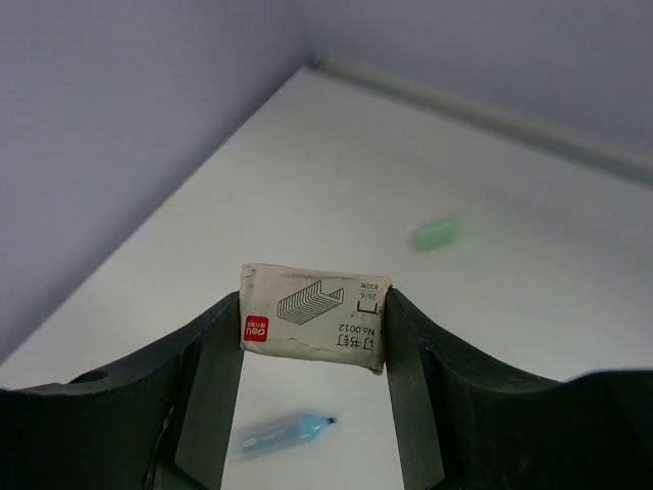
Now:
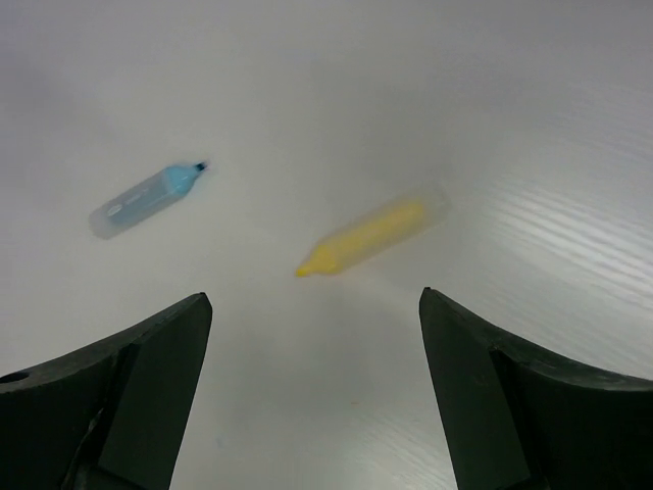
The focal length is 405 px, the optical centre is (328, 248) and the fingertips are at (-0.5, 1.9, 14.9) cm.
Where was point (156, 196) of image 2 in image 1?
[289, 437]
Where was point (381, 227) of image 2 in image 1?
out of view
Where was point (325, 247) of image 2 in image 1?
out of view
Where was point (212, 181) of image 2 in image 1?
[336, 433]
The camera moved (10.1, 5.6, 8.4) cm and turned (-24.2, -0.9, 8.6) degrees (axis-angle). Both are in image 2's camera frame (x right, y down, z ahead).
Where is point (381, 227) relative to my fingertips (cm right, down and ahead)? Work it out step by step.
In image 1: out of view, so can't triangulate
Estimated depth ≈ 23.7 cm
Right of the camera = (x − centre x) × depth / focal length = (381 − 328) × 23.7 / 405 = 3.1 cm
Down from the camera = (y − centre y) × depth / focal length = (227 − 248) × 23.7 / 405 = -1.2 cm
From the fingertips = (right, down, depth) − fingertips = (3.1, -1.2, 23.7) − (-0.5, 1.9, 14.9) = (3.6, -3.1, 8.8) cm
Would closing now pinch that exact spot? no
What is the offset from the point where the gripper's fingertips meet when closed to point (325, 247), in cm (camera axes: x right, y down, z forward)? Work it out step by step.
In image 1: out of view, so can't triangulate
Estimated depth ≈ 24.8 cm
Right of the camera = (x − centre x) × depth / focal length = (325 − 328) × 24.8 / 405 = -0.2 cm
Down from the camera = (y − centre y) × depth / focal length = (247 − 248) × 24.8 / 405 = -0.1 cm
From the fingertips = (right, down, depth) − fingertips = (-0.2, -0.1, 24.8) − (-0.5, 1.9, 14.9) = (0.3, -2.0, 9.9) cm
Would closing now pinch that exact spot? no
